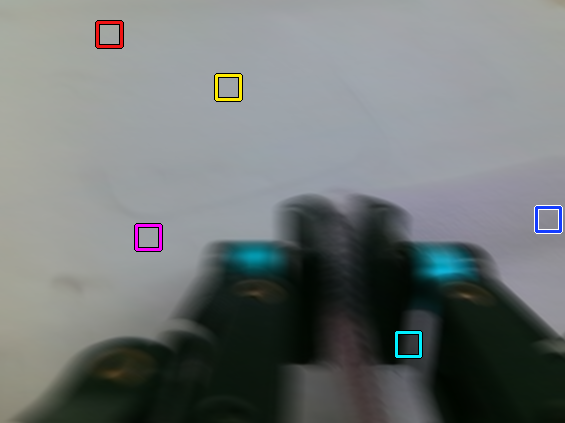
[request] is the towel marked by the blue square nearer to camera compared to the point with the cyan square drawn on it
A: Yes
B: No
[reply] B: No
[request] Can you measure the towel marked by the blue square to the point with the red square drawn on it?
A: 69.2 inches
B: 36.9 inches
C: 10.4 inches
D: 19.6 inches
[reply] C: 10.4 inches
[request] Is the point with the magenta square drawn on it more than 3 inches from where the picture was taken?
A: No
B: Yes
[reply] B: Yes
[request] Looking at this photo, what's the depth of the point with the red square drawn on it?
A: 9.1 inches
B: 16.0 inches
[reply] A: 9.1 inches
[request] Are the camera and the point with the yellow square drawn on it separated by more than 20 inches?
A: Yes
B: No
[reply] B: No
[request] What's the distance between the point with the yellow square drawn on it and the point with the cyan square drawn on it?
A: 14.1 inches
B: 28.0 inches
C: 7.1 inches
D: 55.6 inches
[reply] C: 7.1 inches
